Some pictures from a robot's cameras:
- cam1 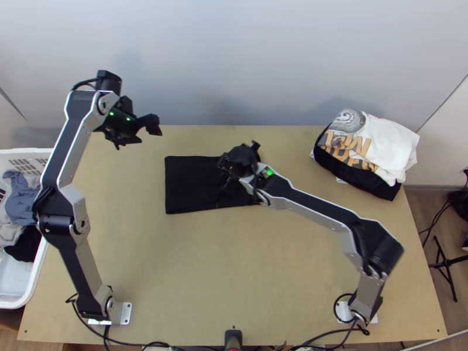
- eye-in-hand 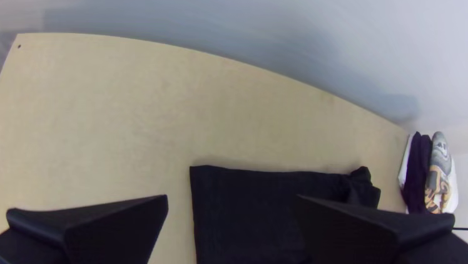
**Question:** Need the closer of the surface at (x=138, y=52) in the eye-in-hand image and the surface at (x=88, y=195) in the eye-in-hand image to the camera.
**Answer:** The surface at (x=88, y=195) in the eye-in-hand image

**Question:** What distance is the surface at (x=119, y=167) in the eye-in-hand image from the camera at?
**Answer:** 24.3 cm

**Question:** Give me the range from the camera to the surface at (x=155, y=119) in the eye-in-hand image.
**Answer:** 27.1 cm

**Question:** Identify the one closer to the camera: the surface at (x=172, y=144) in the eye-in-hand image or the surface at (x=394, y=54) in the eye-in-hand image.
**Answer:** The surface at (x=172, y=144) in the eye-in-hand image

